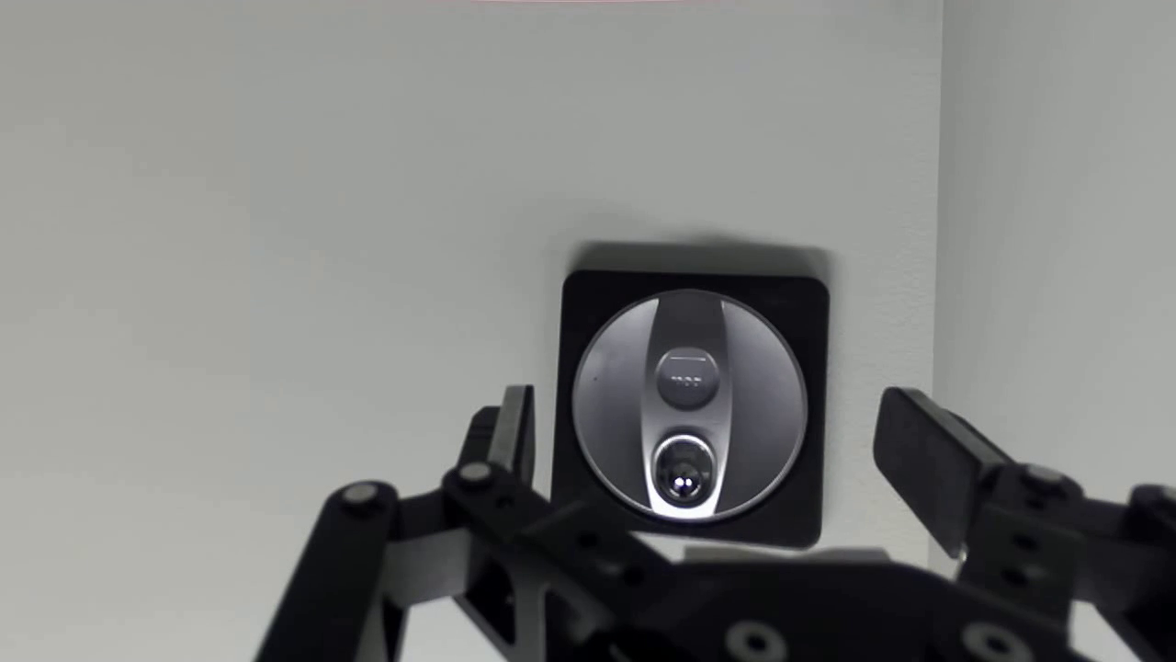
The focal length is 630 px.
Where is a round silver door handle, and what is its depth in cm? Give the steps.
Location: (690, 404)
Edge pixels: (571, 405), (807, 405)
Size in the image = 807 - 571 = 236 px
True size: about 7.9 cm
Distance = focal length * true size / size in the image = 630 * 7.9 / 236 = 21.1 cm
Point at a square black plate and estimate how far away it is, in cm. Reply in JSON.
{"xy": [802, 299], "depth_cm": 21.4}
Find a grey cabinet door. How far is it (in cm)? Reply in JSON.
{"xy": [322, 229], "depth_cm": 24.6}
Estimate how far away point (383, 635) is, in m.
0.087
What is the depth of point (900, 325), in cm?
21.7
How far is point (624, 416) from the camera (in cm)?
21.6
